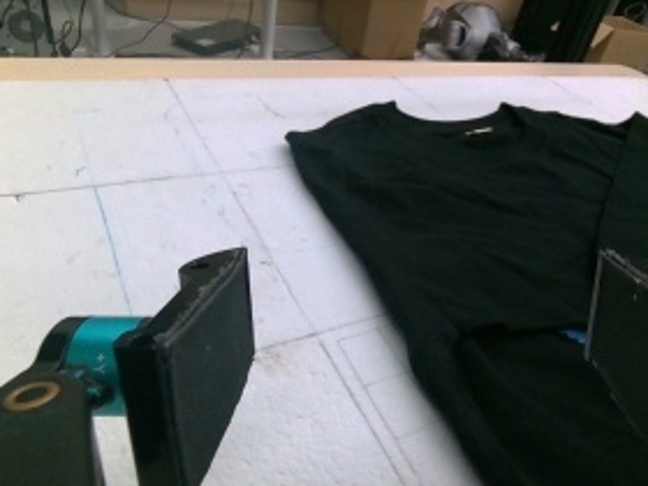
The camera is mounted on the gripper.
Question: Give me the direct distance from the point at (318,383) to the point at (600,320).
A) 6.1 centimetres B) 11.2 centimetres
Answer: B) 11.2 centimetres

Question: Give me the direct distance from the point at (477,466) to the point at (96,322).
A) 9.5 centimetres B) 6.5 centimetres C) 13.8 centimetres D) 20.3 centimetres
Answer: C) 13.8 centimetres

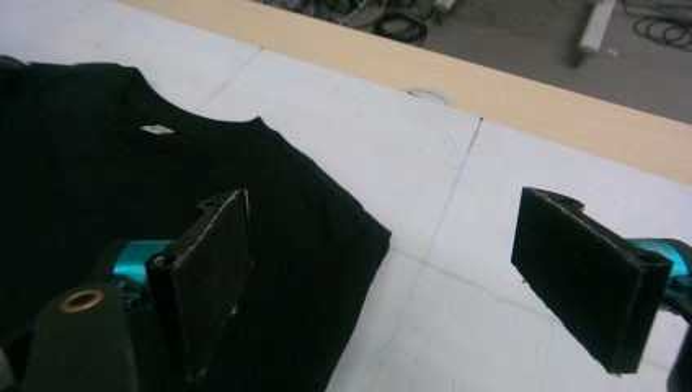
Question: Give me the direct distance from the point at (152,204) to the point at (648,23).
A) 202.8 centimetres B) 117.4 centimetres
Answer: A) 202.8 centimetres

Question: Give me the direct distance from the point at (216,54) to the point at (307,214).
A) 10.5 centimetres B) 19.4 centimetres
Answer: B) 19.4 centimetres

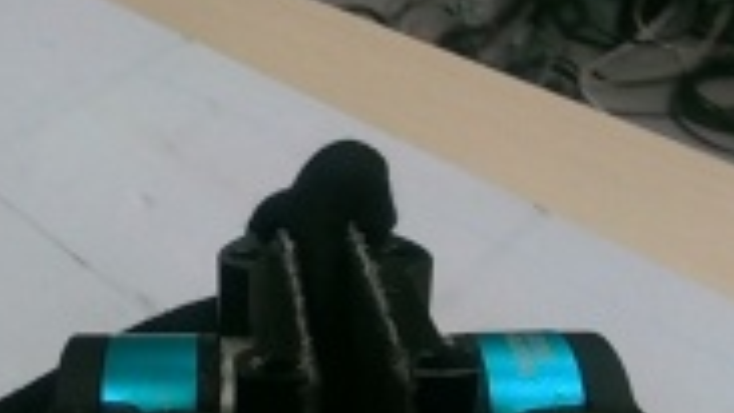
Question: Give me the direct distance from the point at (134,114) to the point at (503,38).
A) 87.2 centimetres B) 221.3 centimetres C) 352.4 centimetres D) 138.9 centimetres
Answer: D) 138.9 centimetres

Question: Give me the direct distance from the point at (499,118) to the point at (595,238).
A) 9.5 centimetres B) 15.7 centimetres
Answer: A) 9.5 centimetres

